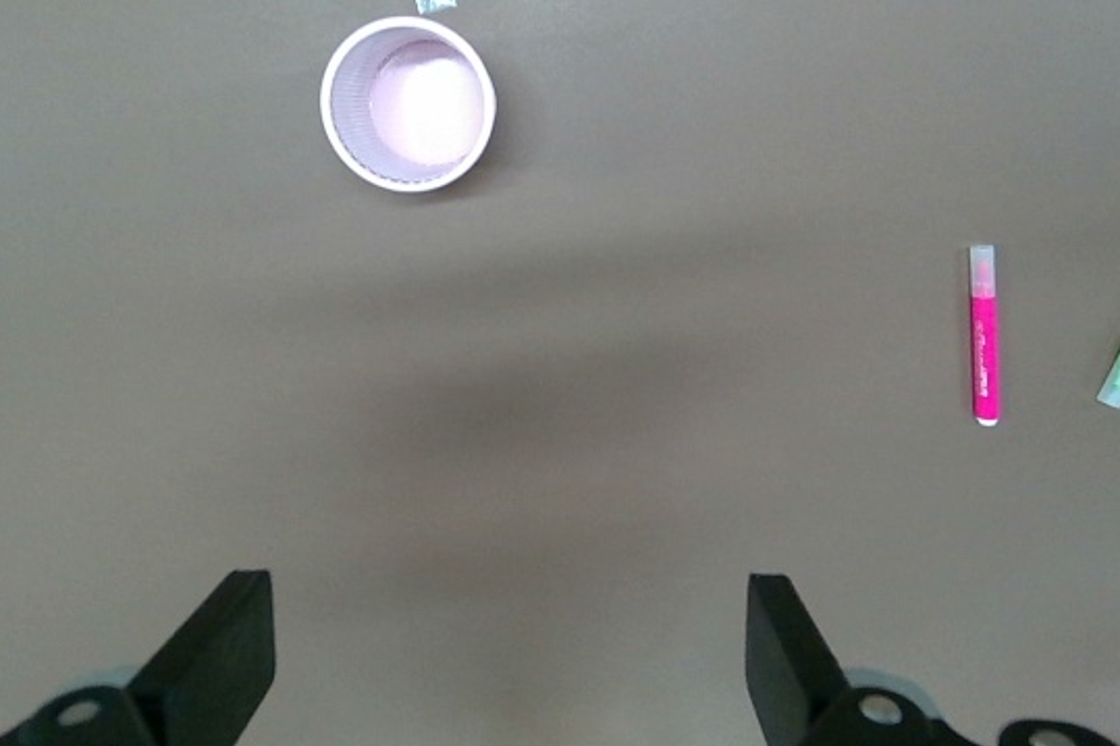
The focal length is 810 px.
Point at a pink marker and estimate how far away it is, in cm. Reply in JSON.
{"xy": [979, 256], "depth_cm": 55.0}
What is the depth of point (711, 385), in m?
0.568
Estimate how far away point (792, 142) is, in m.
0.525
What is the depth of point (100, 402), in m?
0.550
